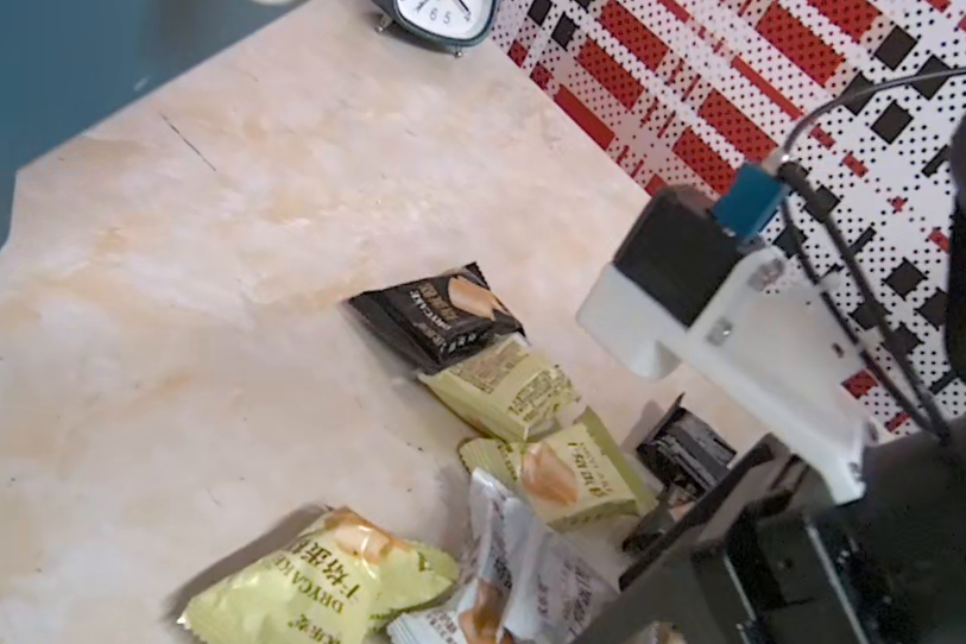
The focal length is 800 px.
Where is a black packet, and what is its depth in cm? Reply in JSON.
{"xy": [433, 317], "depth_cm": 37.3}
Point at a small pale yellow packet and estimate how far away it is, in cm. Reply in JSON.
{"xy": [512, 391], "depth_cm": 34.8}
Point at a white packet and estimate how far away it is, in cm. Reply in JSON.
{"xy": [449, 638], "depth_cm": 26.8}
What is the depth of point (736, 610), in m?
0.200
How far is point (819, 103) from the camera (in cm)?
59.0
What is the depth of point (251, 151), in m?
0.418
